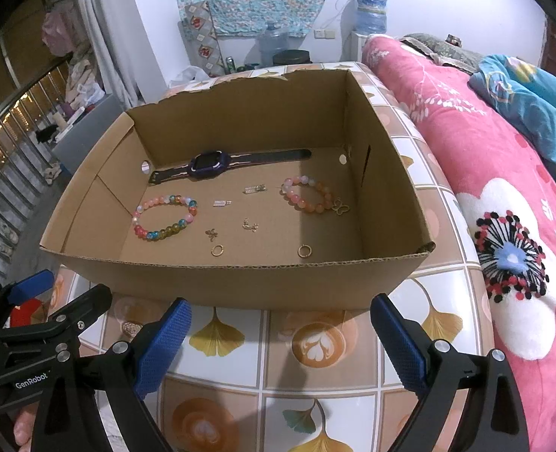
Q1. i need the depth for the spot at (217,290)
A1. Depth: 13.7 cm.

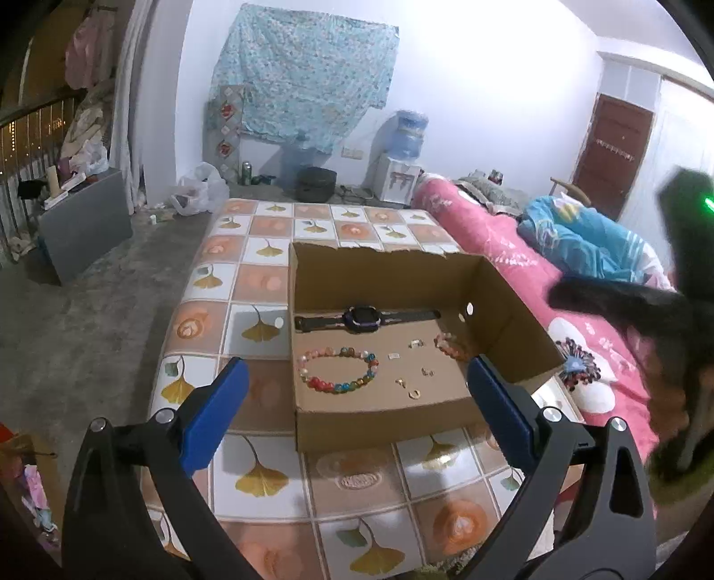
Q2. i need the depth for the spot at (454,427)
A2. Depth: 27.1 cm.

